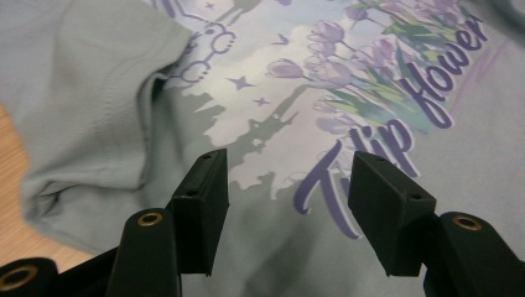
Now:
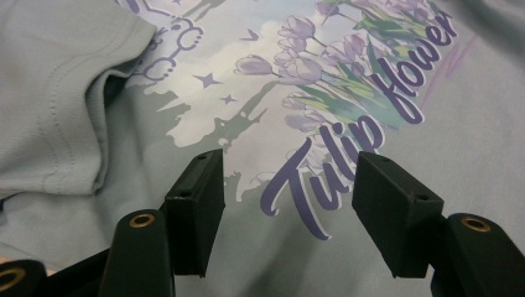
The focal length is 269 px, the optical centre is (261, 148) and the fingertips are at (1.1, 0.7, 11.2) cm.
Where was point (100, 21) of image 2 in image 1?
[142, 26]
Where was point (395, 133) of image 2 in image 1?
[424, 137]
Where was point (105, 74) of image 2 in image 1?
[153, 78]
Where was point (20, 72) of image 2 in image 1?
[76, 75]
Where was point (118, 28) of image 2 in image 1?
[158, 33]
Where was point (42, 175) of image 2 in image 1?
[95, 169]
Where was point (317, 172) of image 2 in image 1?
[347, 174]
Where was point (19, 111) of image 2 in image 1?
[75, 111]
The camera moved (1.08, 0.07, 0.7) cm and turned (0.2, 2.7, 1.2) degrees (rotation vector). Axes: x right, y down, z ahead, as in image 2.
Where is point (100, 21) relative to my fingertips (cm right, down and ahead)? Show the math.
In image 1: (142, 26)
Lens distortion: small
Corrected for the turn = (142, 26) rotated by (-0.2, -2.7, -1.2) degrees = (124, 27)
Parallax in x = 124 - 100 = 24 px
Pixels from centre = 124 - 261 = -137 px
Depth = (focal length · move right - pixels from centre · move ahead) / parallax = (269 · 1.08 - (-137) · 0.7) / 24 = (290.52 - (-95.9)) / 24 = 386.42 / 24 = 16.1 cm
Right of the camera = (x - centre x) · depth / focal length = (100 - 261) · 16.1 / 269 = -9.6 cm
Down from the camera = (y - centre y) · depth / focal length = (21 - 148) · 16.1 / 269 = -7.6 cm
Offset = (right, down, depth) - fingertips = (-9.6, -7.6, 16.1) - (1.1, 0.7, 11.2) = (-10.7, -8.3, 4.9) cm
Between the fingers? no
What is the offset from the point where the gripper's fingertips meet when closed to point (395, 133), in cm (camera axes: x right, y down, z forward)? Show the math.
In image 1: (424, 137)
Lens distortion: small
Corrected for the turn = (424, 137) rotated by (-0.2, -2.7, -1.2) degrees = (407, 135)
Parallax in x = 407 - 395 = 12 px
Pixels from centre = 407 - 261 = 146 px
Depth = (focal length · move right - pixels from centre · move ahead) / parallax = (269 · 1.08 - 146 · 0.7) / 12 = (290.52 - 102.2) / 12 = 188.32 / 12 = 15.7 cm
Right of the camera = (x - centre x) · depth / focal length = (395 - 261) · 15.7 / 269 = 7.8 cm
Down from the camera = (y - centre y) · depth / focal length = (133 - 148) · 15.7 / 269 = -0.9 cm
Offset = (right, down, depth) - fingertips = (7.8, -0.9, 15.7) - (1.1, 0.7, 11.2) = (6.7, -1.6, 4.5) cm
Between the fingers? no
